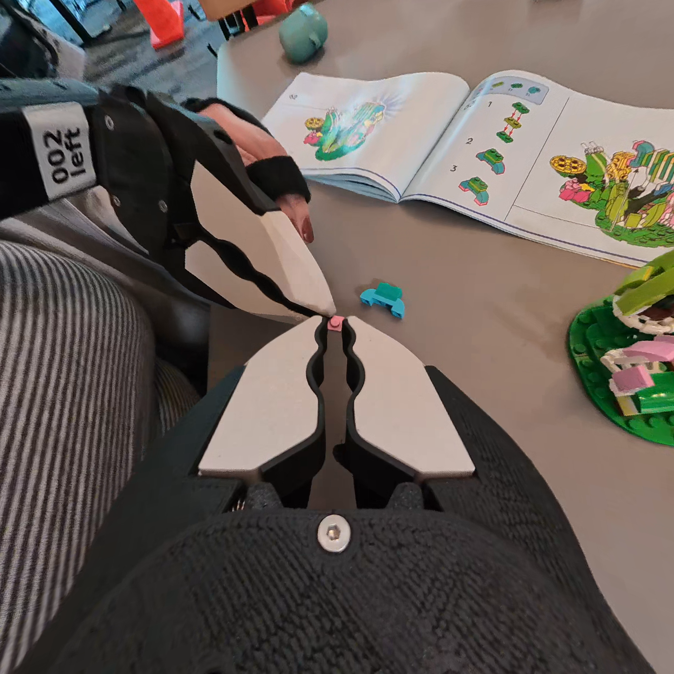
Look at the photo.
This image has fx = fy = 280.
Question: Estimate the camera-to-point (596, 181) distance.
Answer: 18.6 centimetres

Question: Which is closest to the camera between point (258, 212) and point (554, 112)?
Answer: Point (258, 212)

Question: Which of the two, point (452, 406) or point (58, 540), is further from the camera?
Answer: Point (58, 540)

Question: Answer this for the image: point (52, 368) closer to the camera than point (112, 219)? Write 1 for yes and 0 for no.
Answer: 1

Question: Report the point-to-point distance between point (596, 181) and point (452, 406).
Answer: 21.3 centimetres

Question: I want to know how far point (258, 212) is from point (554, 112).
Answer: 23.3 centimetres

